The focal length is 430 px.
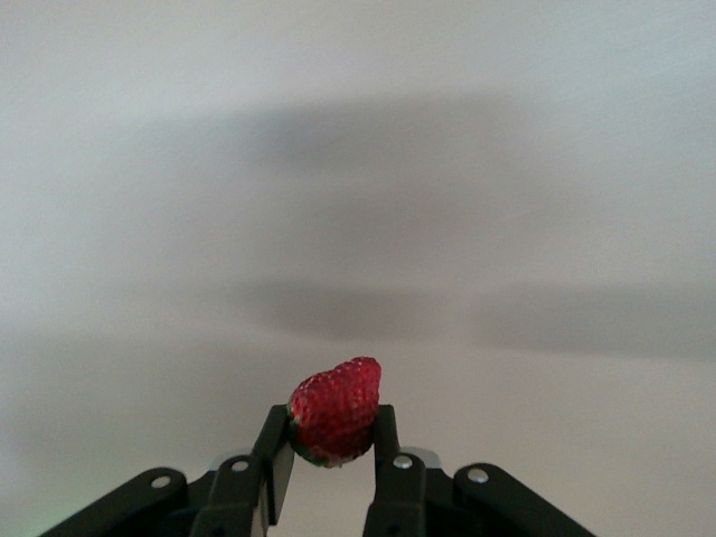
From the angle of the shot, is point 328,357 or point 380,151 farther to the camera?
point 328,357

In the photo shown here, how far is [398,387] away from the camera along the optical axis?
0.271 metres

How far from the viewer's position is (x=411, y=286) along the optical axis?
0.245 metres

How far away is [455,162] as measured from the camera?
214 mm

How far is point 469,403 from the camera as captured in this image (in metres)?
0.261

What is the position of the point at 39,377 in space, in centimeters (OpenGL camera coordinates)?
(-27.2, -9.1, -36.3)

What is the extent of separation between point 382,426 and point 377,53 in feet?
0.551

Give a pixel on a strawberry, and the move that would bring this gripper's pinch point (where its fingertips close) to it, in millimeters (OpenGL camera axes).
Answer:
(336, 408), offset (3, 15, 23)

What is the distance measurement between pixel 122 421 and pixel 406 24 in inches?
14.25

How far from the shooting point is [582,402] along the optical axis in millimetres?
241

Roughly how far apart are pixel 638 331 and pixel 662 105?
109mm

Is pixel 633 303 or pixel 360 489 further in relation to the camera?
pixel 360 489

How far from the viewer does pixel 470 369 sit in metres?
0.253

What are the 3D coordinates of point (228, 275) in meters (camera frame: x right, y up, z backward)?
(-0.084, -0.004, -0.276)

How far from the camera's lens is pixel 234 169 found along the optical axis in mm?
248

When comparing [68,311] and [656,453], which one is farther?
[68,311]

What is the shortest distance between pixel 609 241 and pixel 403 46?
0.135m

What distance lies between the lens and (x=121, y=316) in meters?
0.313
